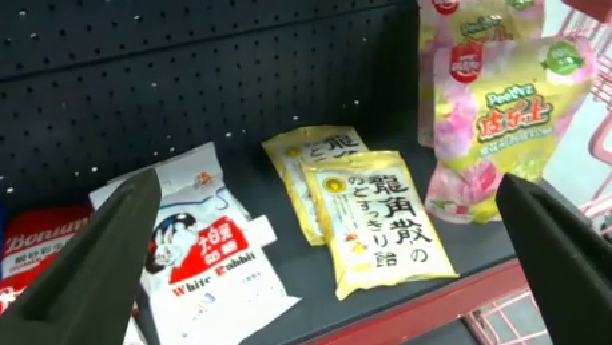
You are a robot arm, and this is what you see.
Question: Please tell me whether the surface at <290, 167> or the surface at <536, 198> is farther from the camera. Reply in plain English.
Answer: The surface at <290, 167> is more distant.

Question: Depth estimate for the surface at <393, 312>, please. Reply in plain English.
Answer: I'd estimate 44.1 centimetres.

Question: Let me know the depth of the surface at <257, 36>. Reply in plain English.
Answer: Around 51.5 centimetres.

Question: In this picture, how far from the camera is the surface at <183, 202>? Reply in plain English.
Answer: Maybe 46.6 centimetres.

